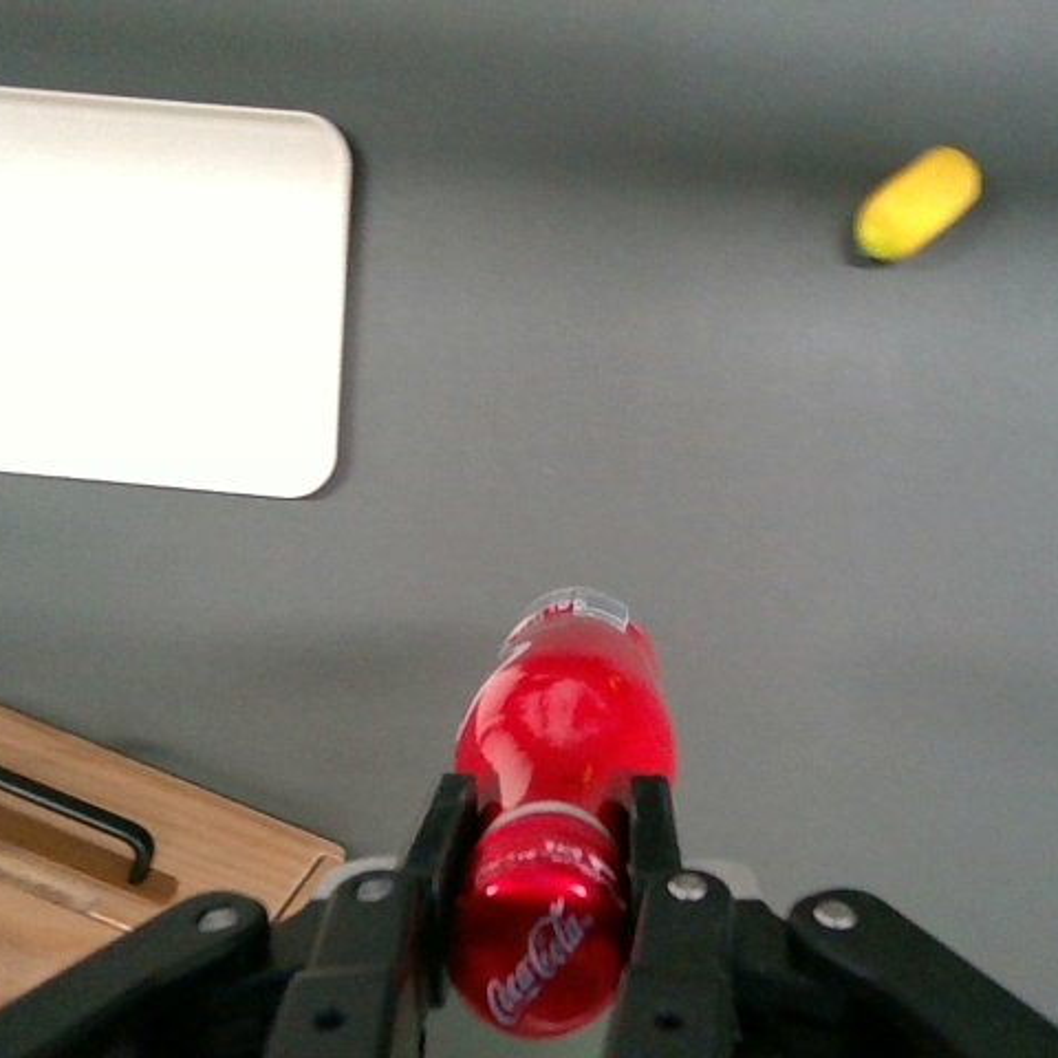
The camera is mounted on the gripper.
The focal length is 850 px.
In a Ken Burns effect going from the bottle @ (567, 721) to the yellow lemon-like fruit @ (933, 188), does the view drift left or right?
right
If the bottle @ (567, 721) were shoved straight away from the yellow lemon-like fruit @ (933, 188), which way would it slide in the camera's view, right or left?
left
If the camera may only move in a straight line, which of the yellow lemon-like fruit @ (933, 188) or the bottle @ (567, 721) is the longer trip to bump?
the yellow lemon-like fruit
